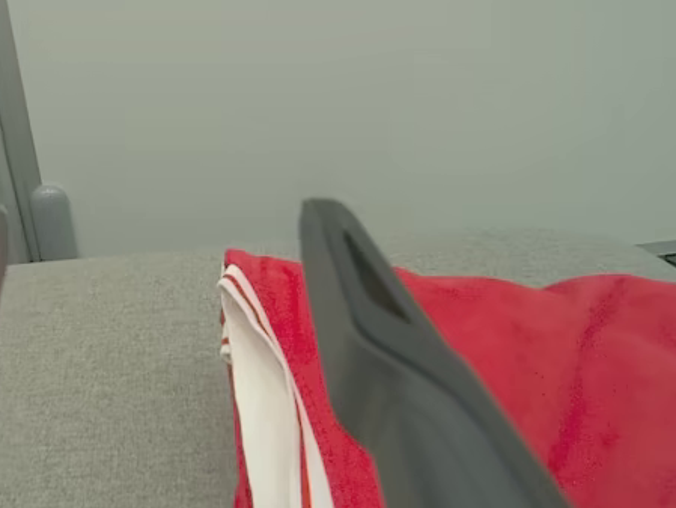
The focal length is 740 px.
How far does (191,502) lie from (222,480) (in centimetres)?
1.6

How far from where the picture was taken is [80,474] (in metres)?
0.300

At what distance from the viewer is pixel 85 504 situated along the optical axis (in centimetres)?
28.9

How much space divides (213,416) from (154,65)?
1.407 ft

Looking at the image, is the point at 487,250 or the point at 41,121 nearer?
the point at 487,250

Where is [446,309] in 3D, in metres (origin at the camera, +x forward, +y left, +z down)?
(0.313, -0.039, 0.020)

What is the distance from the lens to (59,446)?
308 mm

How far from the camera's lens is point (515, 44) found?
0.762 m

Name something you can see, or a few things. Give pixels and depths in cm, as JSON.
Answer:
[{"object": "garment", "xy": [605, 439], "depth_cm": 27.1}]

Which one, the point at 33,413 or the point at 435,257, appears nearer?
the point at 33,413

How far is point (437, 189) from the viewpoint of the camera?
0.837 metres

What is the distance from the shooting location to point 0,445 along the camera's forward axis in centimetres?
30.6

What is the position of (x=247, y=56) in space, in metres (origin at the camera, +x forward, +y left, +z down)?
(0.689, 0.081, -0.185)

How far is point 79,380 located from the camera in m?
0.344

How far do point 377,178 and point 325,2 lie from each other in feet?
0.665

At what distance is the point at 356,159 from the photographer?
787 millimetres

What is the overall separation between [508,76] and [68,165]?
0.441 meters

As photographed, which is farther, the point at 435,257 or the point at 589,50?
the point at 589,50
